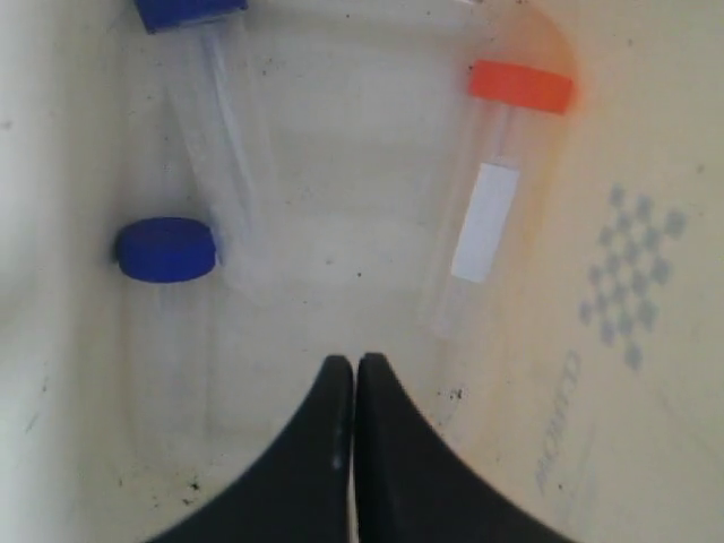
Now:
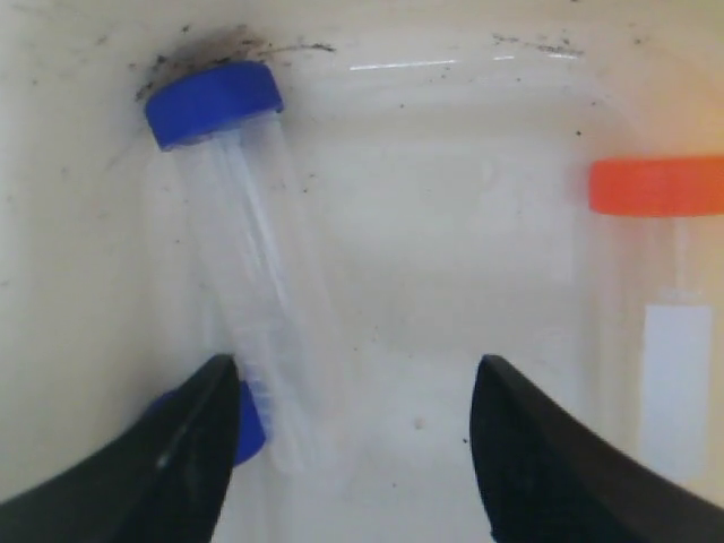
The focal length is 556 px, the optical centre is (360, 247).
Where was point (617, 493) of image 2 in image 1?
on the gripper
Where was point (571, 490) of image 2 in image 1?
on the gripper
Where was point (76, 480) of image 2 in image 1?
on the gripper
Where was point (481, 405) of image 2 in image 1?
on the gripper
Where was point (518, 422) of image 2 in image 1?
on the gripper
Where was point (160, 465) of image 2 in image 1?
on the gripper
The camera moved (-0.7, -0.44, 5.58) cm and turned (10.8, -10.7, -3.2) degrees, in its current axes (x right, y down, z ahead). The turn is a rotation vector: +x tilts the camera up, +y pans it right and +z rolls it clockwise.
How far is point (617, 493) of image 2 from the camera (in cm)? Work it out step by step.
Match in image 1: it moves with the camera, so can't triangulate
Estimated depth ~ 6.9 cm
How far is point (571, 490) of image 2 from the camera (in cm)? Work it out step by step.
Match in image 1: it moves with the camera, so can't triangulate
Estimated depth ~ 7.1 cm
